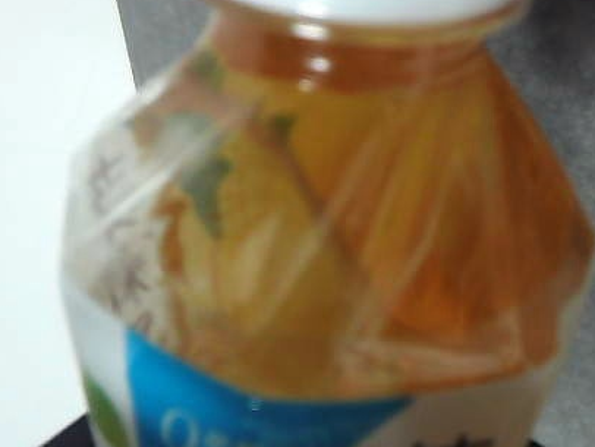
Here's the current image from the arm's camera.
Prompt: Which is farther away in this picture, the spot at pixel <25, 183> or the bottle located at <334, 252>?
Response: The spot at pixel <25, 183>.

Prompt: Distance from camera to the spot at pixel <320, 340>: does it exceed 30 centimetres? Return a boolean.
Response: False

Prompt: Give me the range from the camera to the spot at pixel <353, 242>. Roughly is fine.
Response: About 23 centimetres.

